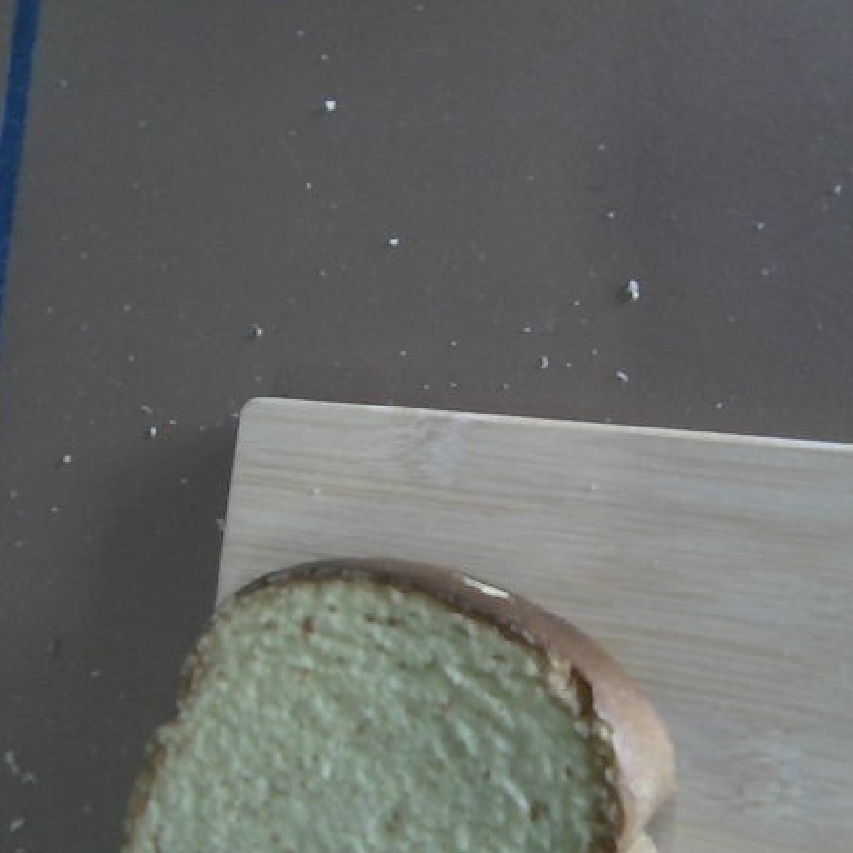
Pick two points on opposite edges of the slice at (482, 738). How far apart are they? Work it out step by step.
True size ≈ 10.4 cm
Edge pixels: (157, 738), (668, 738)
Apparent size = 668 − 157 = 511 px
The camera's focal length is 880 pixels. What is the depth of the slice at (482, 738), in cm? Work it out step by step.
Distance from the camera = focal length × true size / apparent size = 880 × 10.4 / 511 = 17.9 cm
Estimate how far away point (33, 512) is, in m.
0.254
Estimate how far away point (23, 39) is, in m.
0.272
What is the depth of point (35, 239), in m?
0.263
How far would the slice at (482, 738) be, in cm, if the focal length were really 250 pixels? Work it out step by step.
Distance from the camera = focal length × true size / apparent size = 250 × 10.4 / 511 = 5.1 cm
